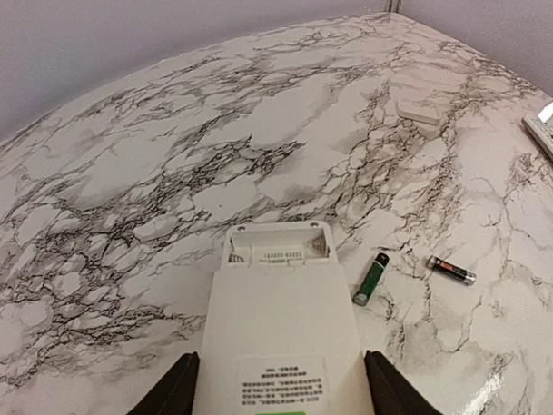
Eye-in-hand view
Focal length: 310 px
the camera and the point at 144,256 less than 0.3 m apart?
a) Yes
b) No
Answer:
a) Yes
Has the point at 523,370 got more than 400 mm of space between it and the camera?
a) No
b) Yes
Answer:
a) No
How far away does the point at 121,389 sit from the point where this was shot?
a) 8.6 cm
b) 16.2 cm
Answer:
b) 16.2 cm
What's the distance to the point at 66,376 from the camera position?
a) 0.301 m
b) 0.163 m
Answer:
b) 0.163 m
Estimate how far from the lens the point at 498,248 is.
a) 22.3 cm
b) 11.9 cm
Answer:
a) 22.3 cm
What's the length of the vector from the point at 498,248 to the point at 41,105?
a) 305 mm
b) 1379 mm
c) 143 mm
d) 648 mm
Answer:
d) 648 mm
